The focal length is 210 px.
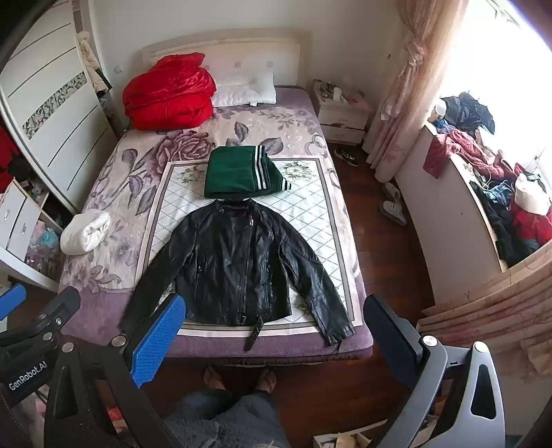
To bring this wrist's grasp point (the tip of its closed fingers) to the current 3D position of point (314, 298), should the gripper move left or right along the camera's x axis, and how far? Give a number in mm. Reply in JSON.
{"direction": "right", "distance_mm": 137}

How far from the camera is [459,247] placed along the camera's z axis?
86.8cm

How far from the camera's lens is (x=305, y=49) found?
1180 millimetres

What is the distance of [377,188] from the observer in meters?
1.44

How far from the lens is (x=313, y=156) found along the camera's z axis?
43.33 inches

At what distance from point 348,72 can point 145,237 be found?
1.84 meters

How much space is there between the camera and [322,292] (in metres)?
0.77

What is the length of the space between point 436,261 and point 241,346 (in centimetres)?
118.3

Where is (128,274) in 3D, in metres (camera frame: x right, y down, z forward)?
(-0.621, 0.161, 0.760)

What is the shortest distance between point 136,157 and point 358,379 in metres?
1.88

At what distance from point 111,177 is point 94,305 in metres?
0.76

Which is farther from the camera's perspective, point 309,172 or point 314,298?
point 309,172

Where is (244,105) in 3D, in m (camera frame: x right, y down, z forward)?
(-0.217, -0.900, 1.300)

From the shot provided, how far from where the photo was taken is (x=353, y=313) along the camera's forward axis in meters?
0.75

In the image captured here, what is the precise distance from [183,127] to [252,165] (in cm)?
65.2

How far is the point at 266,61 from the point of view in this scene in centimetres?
124.4

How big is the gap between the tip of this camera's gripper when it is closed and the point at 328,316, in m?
0.68

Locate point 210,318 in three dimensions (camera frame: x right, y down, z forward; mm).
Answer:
(-230, 288, 710)

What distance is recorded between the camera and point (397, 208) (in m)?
1.30

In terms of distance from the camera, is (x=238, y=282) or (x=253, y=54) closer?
(x=238, y=282)

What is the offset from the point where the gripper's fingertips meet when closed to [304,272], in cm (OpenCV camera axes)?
(10.2, 9.6, 66.6)

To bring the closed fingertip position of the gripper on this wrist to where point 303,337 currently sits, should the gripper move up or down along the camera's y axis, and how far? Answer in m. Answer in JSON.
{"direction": "down", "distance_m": 0.317}

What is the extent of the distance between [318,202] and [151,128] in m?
1.17

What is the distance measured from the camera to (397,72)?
0.86 m
